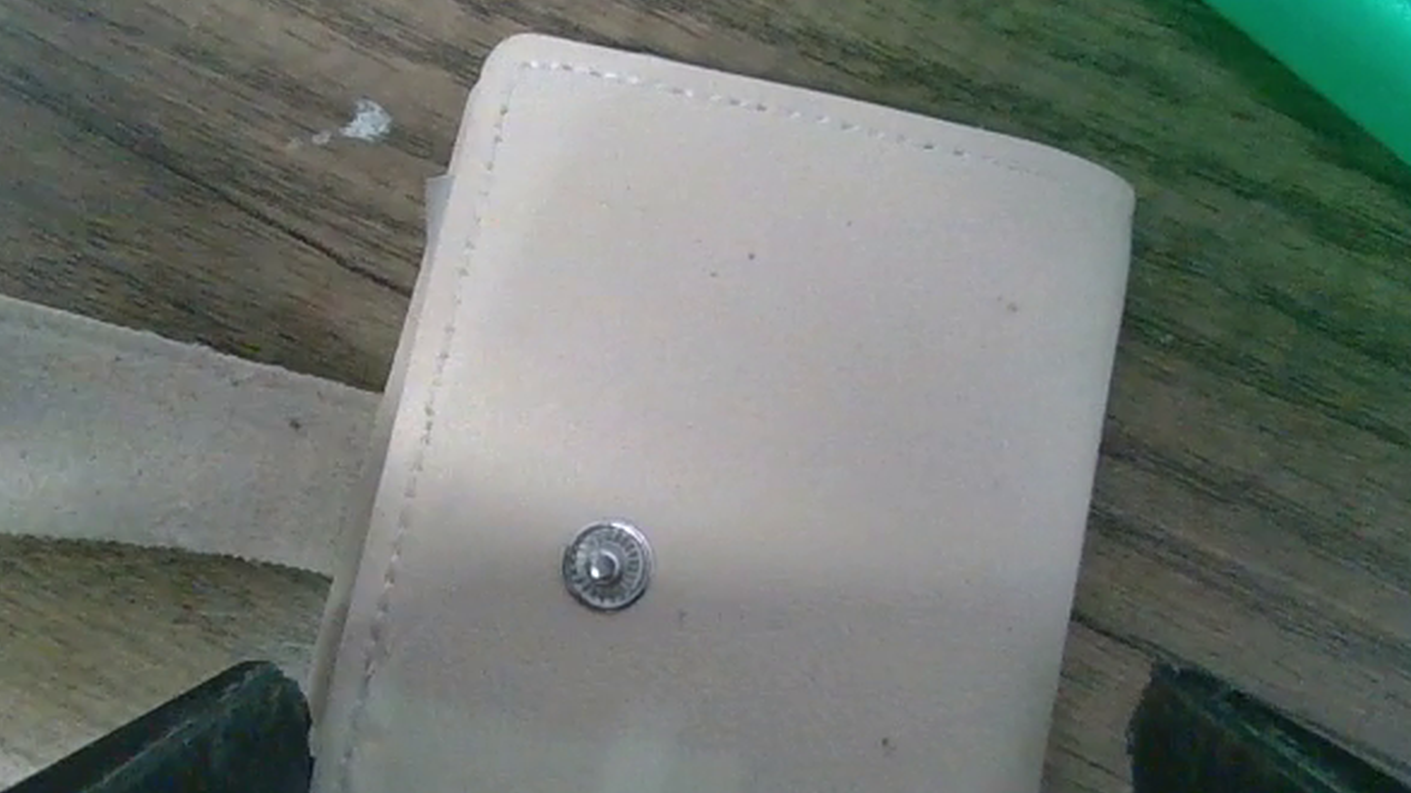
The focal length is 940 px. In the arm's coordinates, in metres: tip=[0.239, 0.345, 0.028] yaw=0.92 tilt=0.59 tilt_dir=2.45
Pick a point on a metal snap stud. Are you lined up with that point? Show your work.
Metal snap stud: pixel (606, 565)
Going straight down, the gripper lands at: (722, 730)
Offset right in the image ≈ -0.012 m
Offset up in the image ≈ 0.016 m
Image right, in the arm's axes = (cos(yaw), sin(yaw)) = (cos(0.92), sin(0.92)) = (0.606, 0.796)
Image up, in the arm's axes = (-sin(yaw), cos(yaw)) = (-0.796, 0.606)
Move = offset right · image right + offset up · image up = -0.012 · (0.606, 0.796) + 0.016 · (-0.796, 0.606) = (-0.020, 0.000) m
Goal = tip + move = (0.239, 0.345) + (-0.020, 0.000) = (0.219, 0.345) m
Length of the move = √((-0.020)² + 0.000²) = 0.02000 m
Lined up (within 0.02 m)? 0.02000 ≥ 0.02, so no
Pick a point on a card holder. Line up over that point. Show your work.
Card holder: pixel (736, 537)
Going straight down, the gripper lands at: (722, 730)
Offset right in the image ≈ 0.000 m
Offset up in the image ≈ 0.019 m
Image right, in the arm's axes = (cos(yaw), sin(yaw)) = (cos(0.92), sin(0.92)) = (0.606, 0.796)
Image up, in the arm's axes = (-sin(yaw), cos(yaw)) = (-0.796, 0.606)
Move = offset right · image right + offset up · image up = 0.000 · (0.606, 0.796) + 0.019 · (-0.796, 0.606) = (-0.015, 0.012) m
Goal = tip + move = (0.239, 0.345) + (-0.015, 0.012) = (0.224, 0.357) m
Length of the move = √((-0.015)² + 0.012²) = 0.019 m
Lined up already (within 0.02 m)? 0.019 < 0.02, so yes
